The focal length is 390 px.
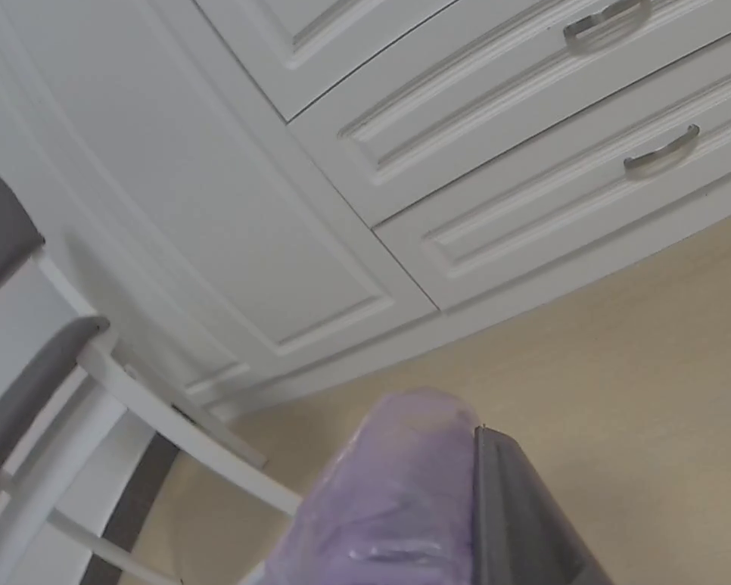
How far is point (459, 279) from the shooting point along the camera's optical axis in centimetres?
58.0

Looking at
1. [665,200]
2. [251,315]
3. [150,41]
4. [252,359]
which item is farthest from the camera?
[252,359]

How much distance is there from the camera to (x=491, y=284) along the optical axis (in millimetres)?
573

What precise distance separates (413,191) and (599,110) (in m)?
0.257

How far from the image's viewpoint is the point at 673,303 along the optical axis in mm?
406

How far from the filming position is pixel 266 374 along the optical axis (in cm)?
86.4

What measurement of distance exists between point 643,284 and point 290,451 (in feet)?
2.346

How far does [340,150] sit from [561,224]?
0.313 meters

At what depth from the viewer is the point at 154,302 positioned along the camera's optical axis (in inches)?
31.80

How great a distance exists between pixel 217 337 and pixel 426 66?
2.188 feet

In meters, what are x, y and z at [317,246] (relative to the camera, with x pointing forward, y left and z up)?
(0.604, 0.074, 0.069)

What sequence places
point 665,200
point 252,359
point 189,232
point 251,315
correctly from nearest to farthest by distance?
point 665,200 → point 189,232 → point 251,315 → point 252,359

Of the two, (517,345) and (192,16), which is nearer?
(192,16)

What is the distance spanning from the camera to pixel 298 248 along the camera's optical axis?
0.617 metres

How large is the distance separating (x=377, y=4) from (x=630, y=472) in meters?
0.570

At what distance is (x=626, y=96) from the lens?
0.347 meters

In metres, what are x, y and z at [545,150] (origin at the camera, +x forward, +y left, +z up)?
(0.421, -0.215, 0.171)

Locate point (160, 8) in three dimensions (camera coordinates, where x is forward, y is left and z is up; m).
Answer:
(0.424, 0.294, 0.352)

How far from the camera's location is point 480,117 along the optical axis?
0.415m

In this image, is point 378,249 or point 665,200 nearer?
point 665,200

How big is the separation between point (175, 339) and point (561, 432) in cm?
79.6

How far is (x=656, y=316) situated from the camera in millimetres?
414

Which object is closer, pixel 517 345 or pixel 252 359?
pixel 517 345
